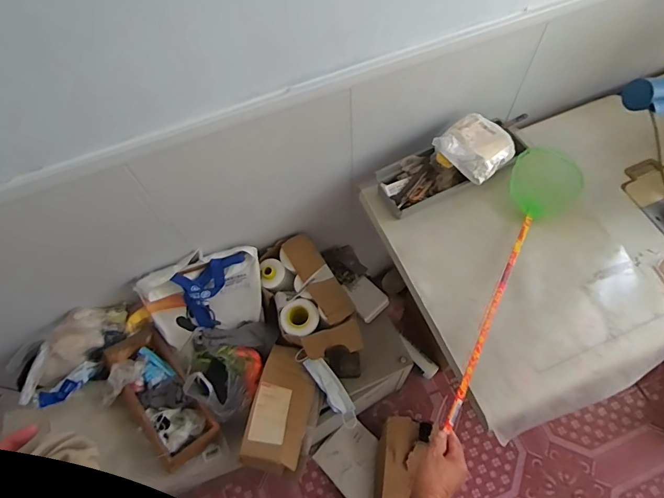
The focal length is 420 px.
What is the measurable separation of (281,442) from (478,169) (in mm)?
707

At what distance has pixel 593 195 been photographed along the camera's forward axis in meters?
0.822

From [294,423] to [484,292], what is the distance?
20.30 inches

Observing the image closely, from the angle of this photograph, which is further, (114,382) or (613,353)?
(114,382)

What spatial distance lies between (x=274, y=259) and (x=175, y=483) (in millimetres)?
544

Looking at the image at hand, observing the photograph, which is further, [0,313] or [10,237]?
[0,313]

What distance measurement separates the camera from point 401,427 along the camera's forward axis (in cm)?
124.1

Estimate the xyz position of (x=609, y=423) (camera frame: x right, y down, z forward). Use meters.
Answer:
(0.874, 0.552, 1.310)

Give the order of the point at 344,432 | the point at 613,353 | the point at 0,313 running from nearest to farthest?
the point at 613,353
the point at 0,313
the point at 344,432

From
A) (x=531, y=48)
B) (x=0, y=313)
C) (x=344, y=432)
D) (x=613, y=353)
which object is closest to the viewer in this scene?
(x=613, y=353)

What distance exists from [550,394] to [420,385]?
27.68 inches

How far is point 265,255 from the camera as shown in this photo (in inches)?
41.45

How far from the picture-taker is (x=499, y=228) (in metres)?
0.839

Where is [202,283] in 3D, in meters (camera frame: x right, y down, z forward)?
(-0.303, 0.080, 0.976)

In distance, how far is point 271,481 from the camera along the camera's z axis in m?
1.315

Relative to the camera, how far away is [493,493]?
1.242 metres

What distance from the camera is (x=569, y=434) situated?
4.250 ft

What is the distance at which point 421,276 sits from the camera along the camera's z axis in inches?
31.66

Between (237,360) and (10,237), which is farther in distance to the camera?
(237,360)

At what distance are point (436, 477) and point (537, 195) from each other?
573mm

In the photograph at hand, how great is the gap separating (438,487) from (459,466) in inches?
1.89

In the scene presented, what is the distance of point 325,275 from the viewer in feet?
3.301

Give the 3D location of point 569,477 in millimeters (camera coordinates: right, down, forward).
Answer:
(713, 687, 1248)
